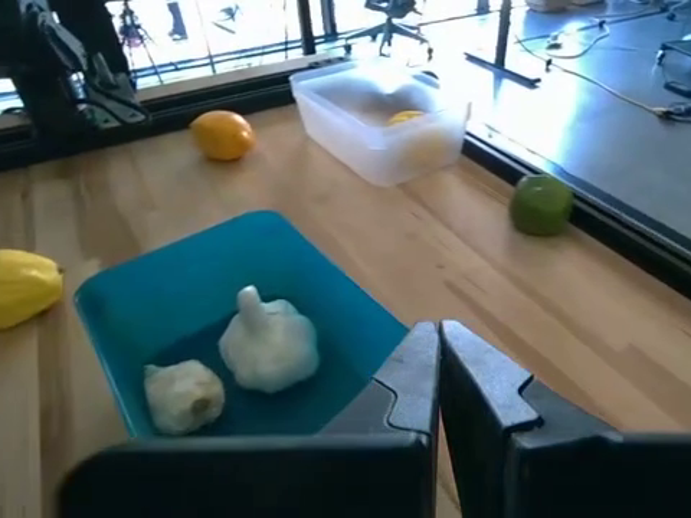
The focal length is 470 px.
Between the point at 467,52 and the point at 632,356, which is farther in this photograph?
the point at 467,52

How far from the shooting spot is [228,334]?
279 mm

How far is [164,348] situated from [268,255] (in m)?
0.090

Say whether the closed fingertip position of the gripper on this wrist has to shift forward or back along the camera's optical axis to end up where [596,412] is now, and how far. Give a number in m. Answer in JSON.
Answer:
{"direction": "forward", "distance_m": 0.146}

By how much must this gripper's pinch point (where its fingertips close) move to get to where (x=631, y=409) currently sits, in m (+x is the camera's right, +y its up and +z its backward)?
(0.142, -0.069, -0.144)

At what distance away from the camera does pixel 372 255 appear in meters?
0.381

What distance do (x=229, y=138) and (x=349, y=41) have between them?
332.8cm

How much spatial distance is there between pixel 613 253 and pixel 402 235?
0.570 ft

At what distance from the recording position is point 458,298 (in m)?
0.334

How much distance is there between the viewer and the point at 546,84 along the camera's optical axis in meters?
2.907

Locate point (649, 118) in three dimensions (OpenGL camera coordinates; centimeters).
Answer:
(171.4, 79.4, -243.4)

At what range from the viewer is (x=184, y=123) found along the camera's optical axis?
23.58 inches

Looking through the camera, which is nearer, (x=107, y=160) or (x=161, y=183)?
(x=161, y=183)

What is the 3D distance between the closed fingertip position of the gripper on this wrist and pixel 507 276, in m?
0.259

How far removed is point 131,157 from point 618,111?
2788 mm

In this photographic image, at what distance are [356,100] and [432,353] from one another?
1.771 feet

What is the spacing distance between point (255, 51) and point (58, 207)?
3.422 metres

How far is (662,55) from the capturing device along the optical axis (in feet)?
9.990

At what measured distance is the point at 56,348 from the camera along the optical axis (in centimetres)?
33.4

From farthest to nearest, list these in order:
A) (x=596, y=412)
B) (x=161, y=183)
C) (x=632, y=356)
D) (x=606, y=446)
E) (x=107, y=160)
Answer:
(x=107, y=160), (x=161, y=183), (x=632, y=356), (x=596, y=412), (x=606, y=446)

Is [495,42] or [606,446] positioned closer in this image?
[606,446]

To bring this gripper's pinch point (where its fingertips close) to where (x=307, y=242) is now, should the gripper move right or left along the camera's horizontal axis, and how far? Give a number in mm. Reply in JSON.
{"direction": "left", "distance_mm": 46}

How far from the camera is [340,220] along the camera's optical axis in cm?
42.3

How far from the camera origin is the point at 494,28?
3726 millimetres

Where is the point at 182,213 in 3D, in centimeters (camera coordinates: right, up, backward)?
(-14.9, 4.2, -45.2)

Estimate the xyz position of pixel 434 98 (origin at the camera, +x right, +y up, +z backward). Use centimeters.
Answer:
(9.9, 17.8, -50.9)

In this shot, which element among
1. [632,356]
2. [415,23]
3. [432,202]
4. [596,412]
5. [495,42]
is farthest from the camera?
[415,23]
